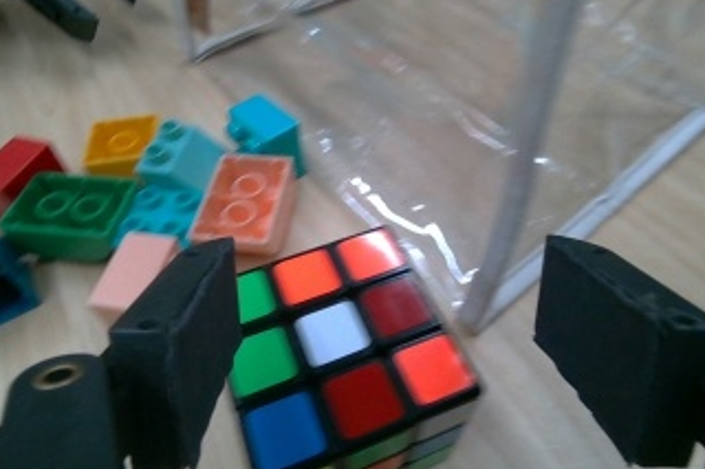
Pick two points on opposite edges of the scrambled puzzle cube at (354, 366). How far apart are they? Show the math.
Physical span ~ 5.6 cm
Edges: (237, 406), (450, 335)
Apparent span = sqrt((450 - 237)**2 + (406 - 335)**2) = 225 px
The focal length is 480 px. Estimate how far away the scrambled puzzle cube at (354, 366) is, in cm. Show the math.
Distance = focal length * physical span / apparent span = 480 * 5.6 / 225 = 11.9 cm
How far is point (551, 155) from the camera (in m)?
0.242
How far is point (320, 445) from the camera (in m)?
0.109
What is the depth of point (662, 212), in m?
0.217
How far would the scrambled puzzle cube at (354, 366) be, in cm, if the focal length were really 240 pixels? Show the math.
Distance = focal length * physical span / apparent span = 240 * 5.6 / 225 = 6.0 cm
